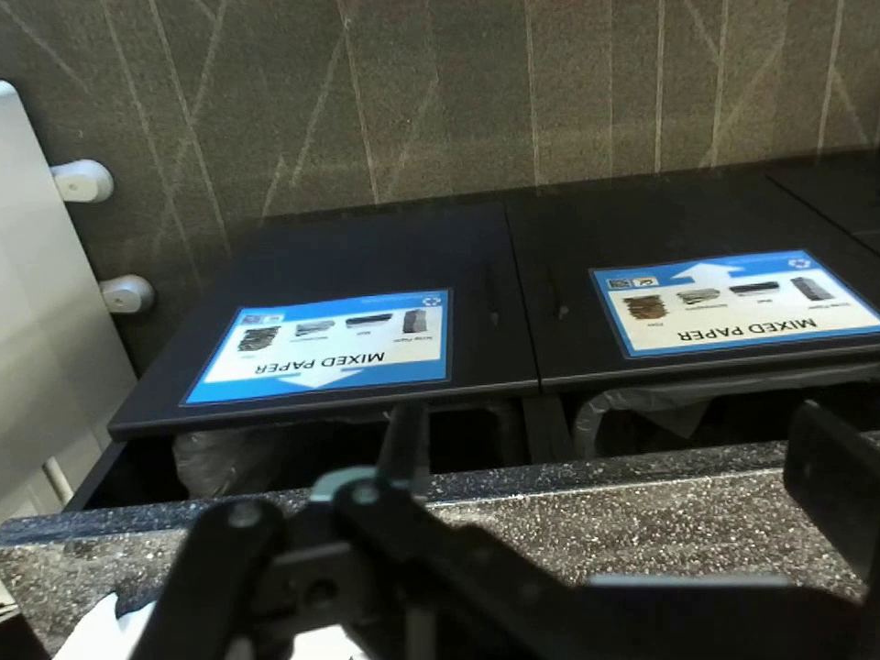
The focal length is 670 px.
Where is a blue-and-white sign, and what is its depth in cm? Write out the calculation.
Location: (355, 342)
Endpoints: (214, 357), (446, 334)
Span in pixels = √((446 - 214)² + (357 - 334)²) = 233 px
Physical span ≈ 27.8 cm
Depth = focal length × physical span / span in pixels = 670 × 27.8 / 233 = 79.9 cm
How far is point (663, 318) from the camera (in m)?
0.77
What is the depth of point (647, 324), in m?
0.76
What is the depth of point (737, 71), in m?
1.18
